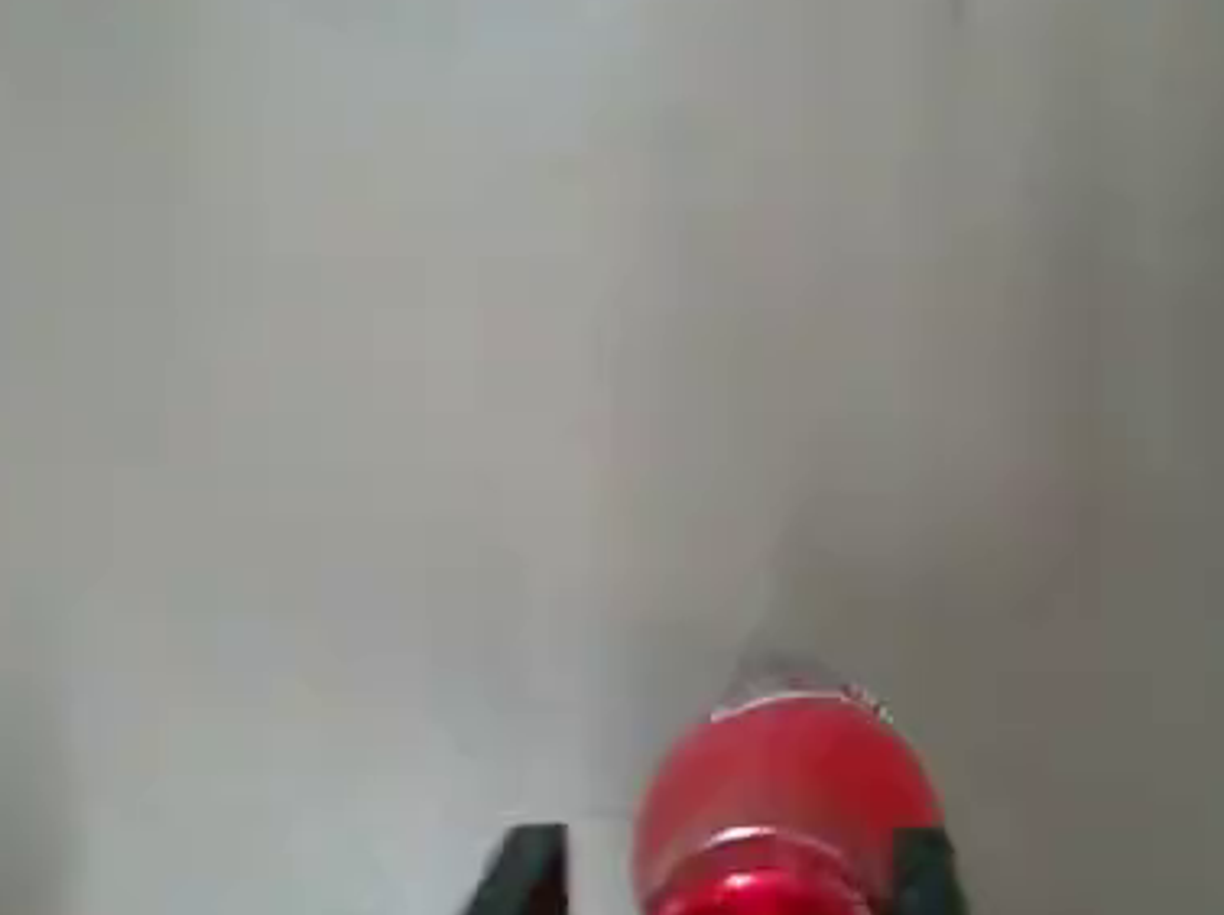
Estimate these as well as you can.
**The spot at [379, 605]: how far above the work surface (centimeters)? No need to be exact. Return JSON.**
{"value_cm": 0}

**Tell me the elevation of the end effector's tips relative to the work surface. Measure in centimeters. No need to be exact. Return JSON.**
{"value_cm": 16}

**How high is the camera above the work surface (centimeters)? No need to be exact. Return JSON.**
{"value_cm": 32}

